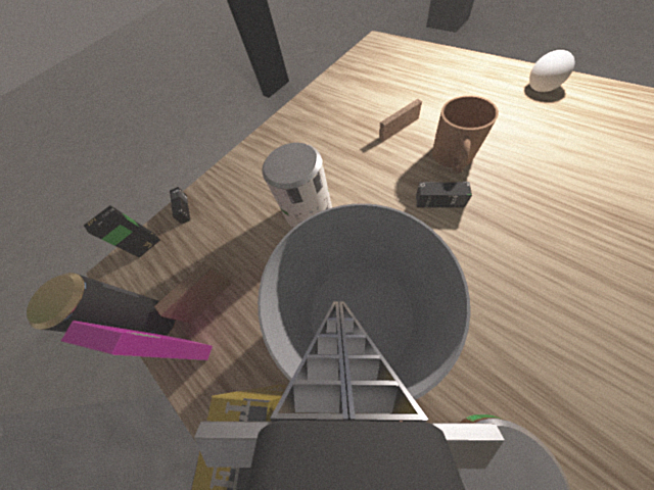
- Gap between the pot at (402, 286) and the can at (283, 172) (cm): 5
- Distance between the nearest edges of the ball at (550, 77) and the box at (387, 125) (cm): 19
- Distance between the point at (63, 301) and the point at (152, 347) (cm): 9
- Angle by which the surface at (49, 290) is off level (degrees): 0
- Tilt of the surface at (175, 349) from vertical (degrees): 0
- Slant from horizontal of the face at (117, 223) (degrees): 90
